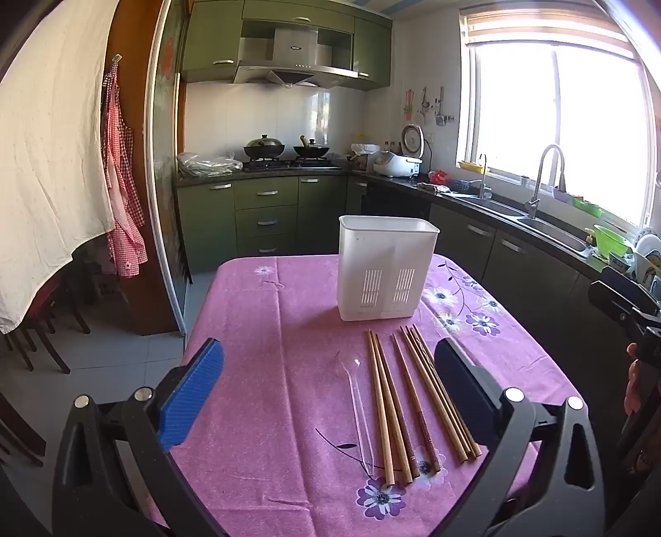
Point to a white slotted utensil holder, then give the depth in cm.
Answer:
(386, 268), 36.1 cm

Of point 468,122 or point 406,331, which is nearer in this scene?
point 406,331

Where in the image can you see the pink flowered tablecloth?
(264, 331)

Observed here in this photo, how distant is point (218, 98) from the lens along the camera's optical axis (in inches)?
64.71

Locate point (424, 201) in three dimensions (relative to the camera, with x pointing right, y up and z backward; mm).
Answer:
(497, 359, -1217)

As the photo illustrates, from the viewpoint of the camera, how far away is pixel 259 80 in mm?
1674

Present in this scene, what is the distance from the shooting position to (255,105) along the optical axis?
1810 millimetres

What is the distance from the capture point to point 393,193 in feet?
4.721

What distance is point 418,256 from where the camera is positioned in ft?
1.173

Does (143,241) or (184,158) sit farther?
(184,158)

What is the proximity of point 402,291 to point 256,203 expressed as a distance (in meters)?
1.546

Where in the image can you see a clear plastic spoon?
(355, 409)

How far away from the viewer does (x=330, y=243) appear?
2.129 metres

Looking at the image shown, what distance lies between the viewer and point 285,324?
392 millimetres

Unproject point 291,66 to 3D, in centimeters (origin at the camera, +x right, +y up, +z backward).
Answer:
(-26.6, 148.5, -139.7)

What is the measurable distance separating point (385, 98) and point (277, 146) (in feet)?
3.802

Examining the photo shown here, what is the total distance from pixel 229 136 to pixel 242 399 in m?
2.180

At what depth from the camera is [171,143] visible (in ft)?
4.341

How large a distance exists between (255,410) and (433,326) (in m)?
0.307

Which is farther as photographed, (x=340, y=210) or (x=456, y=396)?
(x=340, y=210)
